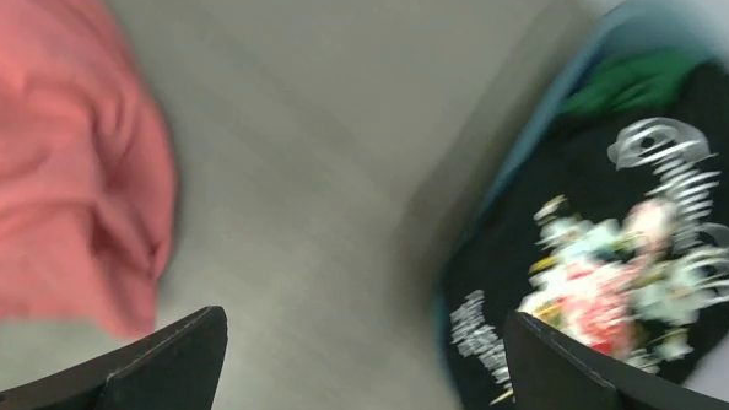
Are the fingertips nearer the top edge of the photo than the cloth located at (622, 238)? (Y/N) N
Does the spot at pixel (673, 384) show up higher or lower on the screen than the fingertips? lower
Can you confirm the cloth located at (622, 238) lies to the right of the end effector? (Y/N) Y
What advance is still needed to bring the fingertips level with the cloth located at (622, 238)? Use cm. 16.6
